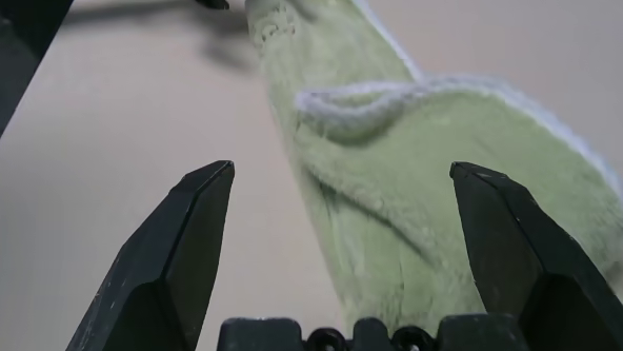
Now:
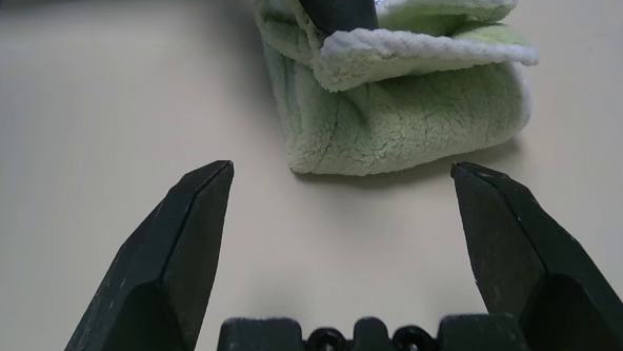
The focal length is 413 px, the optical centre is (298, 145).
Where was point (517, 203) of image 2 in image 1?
on the gripper
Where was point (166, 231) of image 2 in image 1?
on the gripper
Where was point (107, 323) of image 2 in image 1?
on the gripper
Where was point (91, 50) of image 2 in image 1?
[104, 190]
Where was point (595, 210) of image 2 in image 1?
out of view
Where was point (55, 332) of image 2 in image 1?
out of view
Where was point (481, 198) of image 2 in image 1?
on the gripper
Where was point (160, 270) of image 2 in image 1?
on the gripper
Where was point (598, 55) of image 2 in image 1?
out of view
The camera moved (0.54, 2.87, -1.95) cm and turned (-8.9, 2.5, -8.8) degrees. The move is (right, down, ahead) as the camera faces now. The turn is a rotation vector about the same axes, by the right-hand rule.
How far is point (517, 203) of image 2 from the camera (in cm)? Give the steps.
Match in image 1: it moves with the camera, so can't triangulate
Depth: about 9.0 cm
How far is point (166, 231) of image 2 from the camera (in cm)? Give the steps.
Match in image 1: it moves with the camera, so can't triangulate
Depth: about 8.5 cm
